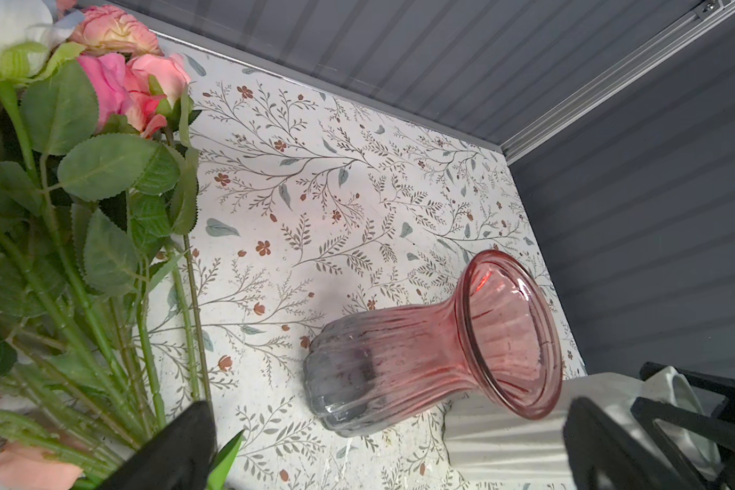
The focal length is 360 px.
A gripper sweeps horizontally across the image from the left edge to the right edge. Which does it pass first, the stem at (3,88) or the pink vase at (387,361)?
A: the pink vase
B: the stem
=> B
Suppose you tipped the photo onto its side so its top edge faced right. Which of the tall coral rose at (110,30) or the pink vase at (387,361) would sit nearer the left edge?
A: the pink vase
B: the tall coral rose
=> A
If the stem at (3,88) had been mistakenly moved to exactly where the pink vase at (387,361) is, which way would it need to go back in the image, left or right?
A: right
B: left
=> B
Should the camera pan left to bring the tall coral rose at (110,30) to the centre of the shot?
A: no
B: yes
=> B
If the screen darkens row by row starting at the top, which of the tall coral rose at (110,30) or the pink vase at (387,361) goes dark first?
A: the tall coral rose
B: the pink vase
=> A
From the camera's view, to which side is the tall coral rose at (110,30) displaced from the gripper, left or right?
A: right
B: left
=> B
